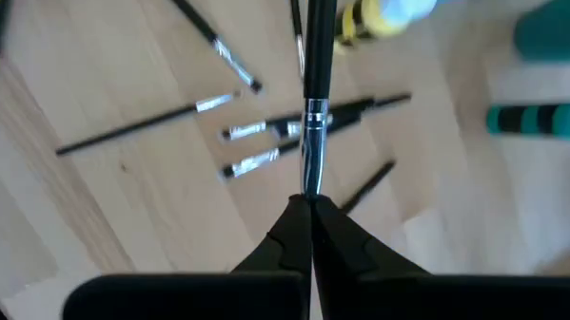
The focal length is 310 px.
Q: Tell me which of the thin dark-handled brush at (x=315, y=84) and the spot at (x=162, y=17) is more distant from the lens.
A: The spot at (x=162, y=17).
